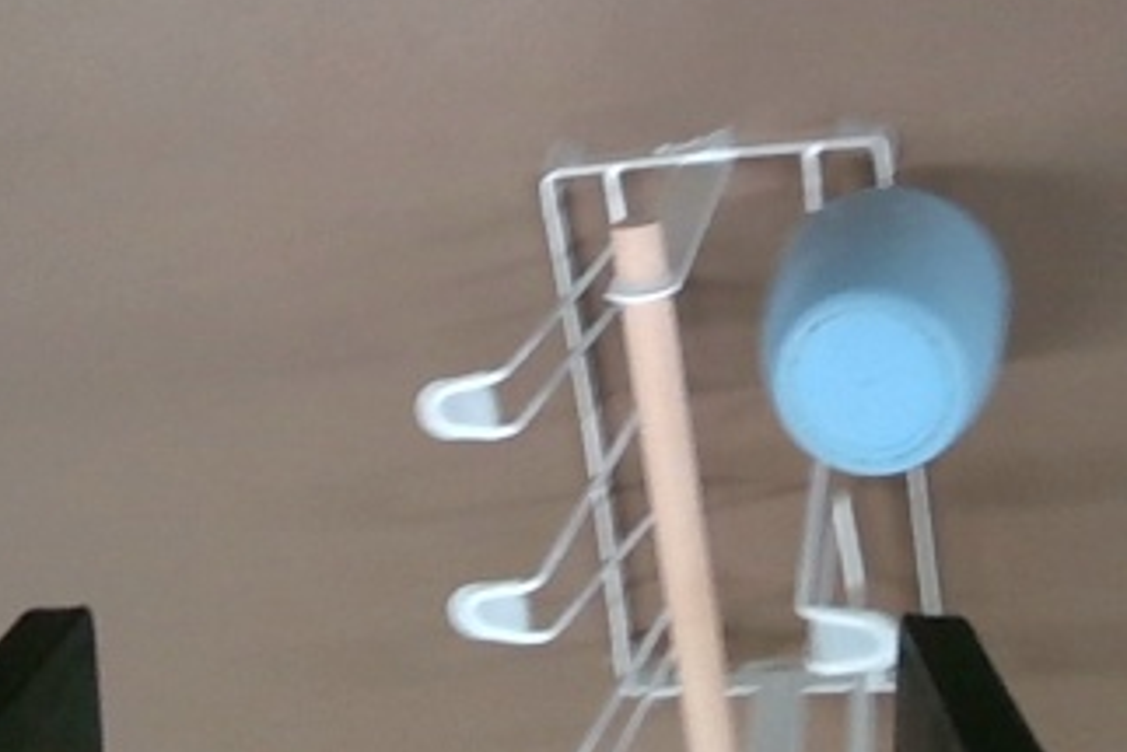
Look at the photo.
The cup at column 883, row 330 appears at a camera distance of 36.4 centimeters.
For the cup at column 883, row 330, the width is 6.9 centimeters.
